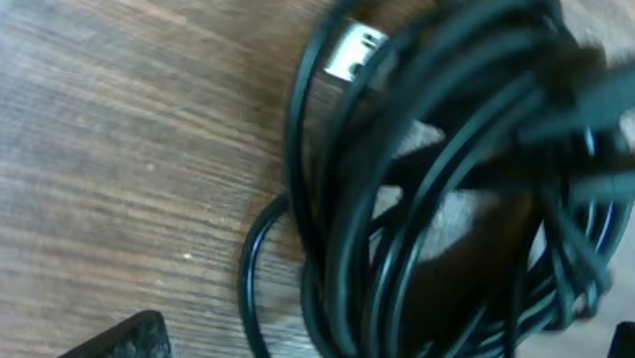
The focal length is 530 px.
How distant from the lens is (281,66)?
0.105 metres

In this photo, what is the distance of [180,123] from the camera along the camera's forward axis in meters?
0.105

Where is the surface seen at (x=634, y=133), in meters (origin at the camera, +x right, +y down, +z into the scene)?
(0.087, -0.012, 0.134)

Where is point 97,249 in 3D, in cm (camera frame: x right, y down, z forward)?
(-4.2, 1.3, 11.0)

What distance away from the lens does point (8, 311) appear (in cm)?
11.0

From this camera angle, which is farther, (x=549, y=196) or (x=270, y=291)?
(x=270, y=291)

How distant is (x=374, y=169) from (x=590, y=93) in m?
0.040

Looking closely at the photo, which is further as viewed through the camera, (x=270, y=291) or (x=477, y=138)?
(x=270, y=291)

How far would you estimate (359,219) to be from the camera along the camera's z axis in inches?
3.83

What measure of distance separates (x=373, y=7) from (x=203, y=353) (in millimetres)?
84

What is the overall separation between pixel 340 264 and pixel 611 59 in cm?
8.7

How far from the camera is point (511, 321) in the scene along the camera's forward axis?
0.403 feet

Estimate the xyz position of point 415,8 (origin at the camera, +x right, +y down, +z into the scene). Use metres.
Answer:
(0.020, -0.035, 0.107)

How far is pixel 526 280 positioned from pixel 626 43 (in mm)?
65

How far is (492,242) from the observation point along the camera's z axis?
0.432 feet

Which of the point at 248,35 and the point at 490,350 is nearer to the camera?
the point at 248,35

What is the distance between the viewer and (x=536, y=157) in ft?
0.322

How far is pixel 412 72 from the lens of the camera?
96 mm

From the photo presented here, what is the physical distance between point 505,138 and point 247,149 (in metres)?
0.051

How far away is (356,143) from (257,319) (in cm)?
4.9

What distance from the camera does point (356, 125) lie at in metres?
0.104
